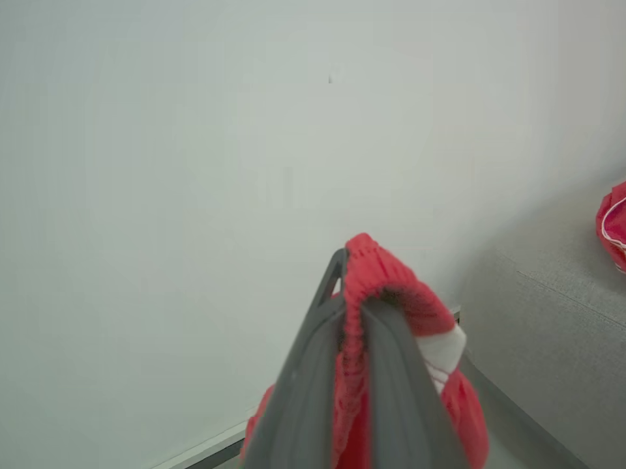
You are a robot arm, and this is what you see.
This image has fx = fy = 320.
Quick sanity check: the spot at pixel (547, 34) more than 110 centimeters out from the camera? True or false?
false
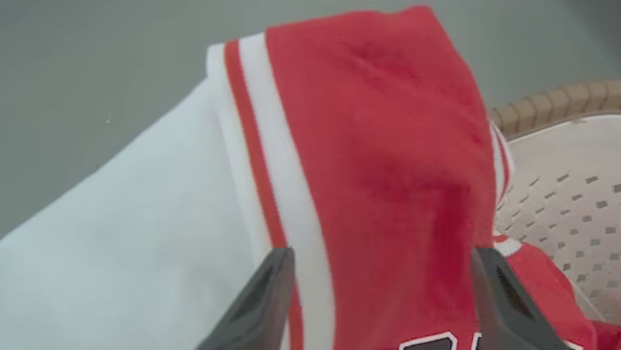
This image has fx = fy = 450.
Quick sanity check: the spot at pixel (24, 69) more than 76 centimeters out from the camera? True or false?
false
